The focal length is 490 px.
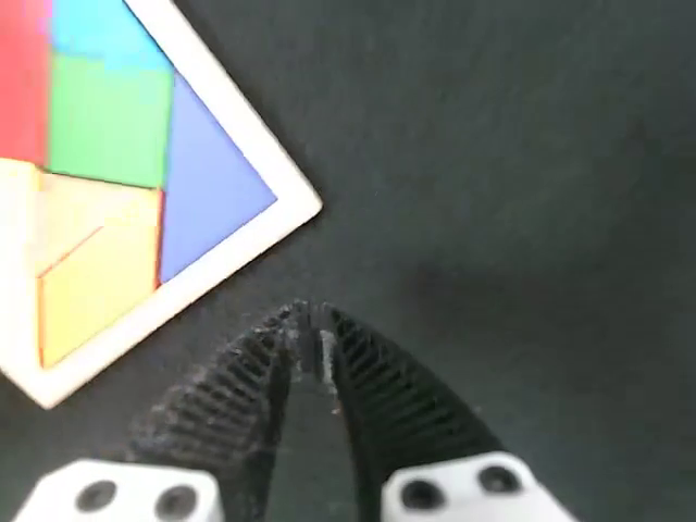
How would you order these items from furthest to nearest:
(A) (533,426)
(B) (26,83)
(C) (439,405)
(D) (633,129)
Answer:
(A) (533,426) > (D) (633,129) > (B) (26,83) > (C) (439,405)

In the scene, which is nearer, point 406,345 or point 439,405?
point 439,405

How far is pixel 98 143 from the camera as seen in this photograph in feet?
0.528

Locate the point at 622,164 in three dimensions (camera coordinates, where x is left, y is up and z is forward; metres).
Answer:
(-0.102, 0.032, 0.179)

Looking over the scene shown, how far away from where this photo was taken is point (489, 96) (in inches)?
6.66

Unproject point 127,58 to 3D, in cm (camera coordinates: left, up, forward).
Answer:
(6.7, 6.1, 15.6)

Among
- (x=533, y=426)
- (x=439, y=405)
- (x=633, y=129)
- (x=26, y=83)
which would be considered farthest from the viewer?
(x=533, y=426)

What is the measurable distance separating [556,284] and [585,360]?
3.6cm

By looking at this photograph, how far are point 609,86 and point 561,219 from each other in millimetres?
48

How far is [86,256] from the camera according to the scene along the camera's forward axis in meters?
0.170

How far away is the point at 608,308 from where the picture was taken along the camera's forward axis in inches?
7.65

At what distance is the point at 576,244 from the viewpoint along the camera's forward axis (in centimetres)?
18.6

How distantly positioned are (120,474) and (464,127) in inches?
5.69

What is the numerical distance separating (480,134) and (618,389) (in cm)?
12.2

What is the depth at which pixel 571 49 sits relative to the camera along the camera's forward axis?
0.167 metres

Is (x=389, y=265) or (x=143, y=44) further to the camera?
(x=389, y=265)

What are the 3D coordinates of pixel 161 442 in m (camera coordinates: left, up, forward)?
(0.031, -0.033, 0.086)

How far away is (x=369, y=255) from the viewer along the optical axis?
0.593 ft

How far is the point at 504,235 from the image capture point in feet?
0.600

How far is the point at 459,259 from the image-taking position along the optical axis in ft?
0.604

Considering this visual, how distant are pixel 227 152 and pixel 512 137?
9.8cm

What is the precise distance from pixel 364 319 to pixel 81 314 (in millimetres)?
102

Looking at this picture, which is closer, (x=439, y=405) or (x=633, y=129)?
(x=439, y=405)
